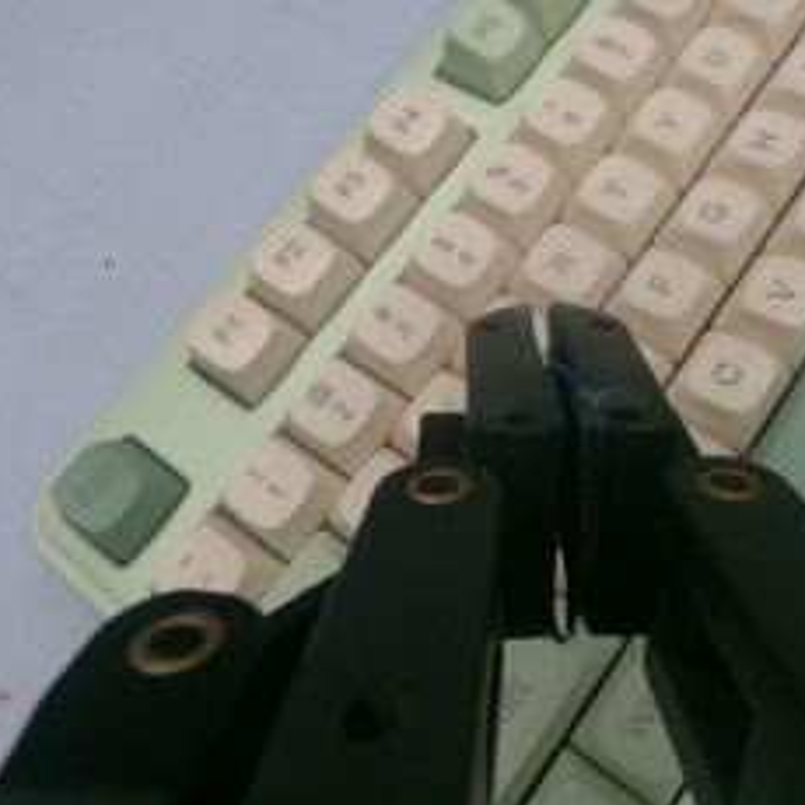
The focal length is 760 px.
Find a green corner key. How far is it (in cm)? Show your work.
Position in the image: (117, 495)
Opposite edges: (80, 536), (153, 451)
Apparent size = √((153 − 80)² + (536 − 451)²) = 112 px
Actual size ≈ 2.0 cm
Distance from the camera = focal length × actual size / apparent size = 760 × 2.0 / 112 = 13.6 cm
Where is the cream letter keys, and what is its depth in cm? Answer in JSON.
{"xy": [670, 225], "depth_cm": 14.6}
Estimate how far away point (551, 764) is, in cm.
11.9
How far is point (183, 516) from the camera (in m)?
0.14
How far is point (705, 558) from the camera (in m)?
0.07
